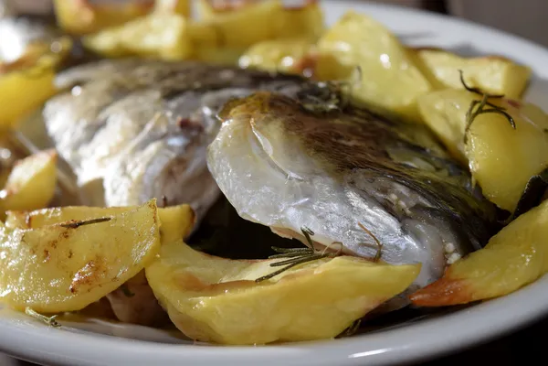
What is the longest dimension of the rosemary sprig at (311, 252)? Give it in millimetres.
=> 36
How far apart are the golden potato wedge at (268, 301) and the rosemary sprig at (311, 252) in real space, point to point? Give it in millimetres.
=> 21
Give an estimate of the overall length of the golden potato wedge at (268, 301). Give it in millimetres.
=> 69
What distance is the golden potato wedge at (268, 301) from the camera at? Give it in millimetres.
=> 254
